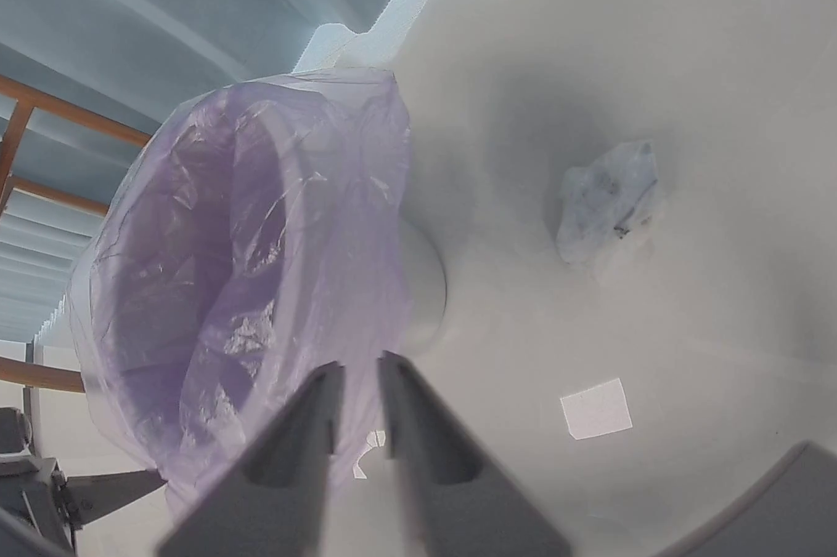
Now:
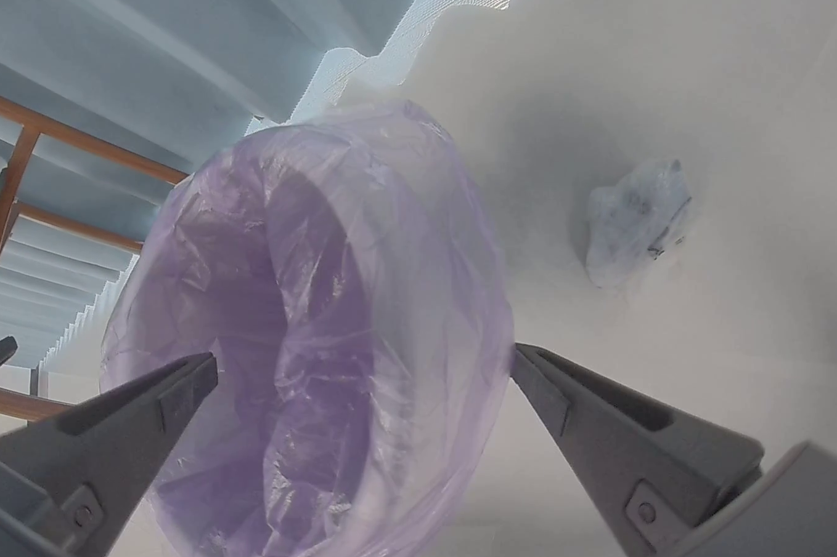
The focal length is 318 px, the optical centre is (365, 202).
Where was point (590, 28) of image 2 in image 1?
[577, 12]
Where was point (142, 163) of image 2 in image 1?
[134, 135]
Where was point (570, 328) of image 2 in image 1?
[539, 302]
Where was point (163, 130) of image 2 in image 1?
[154, 103]
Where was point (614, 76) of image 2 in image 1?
[598, 60]
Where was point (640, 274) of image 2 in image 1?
[606, 252]
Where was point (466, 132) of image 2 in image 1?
[449, 109]
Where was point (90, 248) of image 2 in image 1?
[83, 220]
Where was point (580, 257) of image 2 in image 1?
[552, 233]
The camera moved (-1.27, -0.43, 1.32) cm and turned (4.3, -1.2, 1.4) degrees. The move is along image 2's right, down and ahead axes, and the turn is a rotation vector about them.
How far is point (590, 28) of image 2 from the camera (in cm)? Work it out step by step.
In image 1: (577, 12)
Lens distortion: too large to triangulate
Depth by eye: about 30.9 cm
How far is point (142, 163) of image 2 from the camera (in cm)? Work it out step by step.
In image 1: (134, 135)
Lens distortion: too large to triangulate
Depth by eye: about 48.0 cm
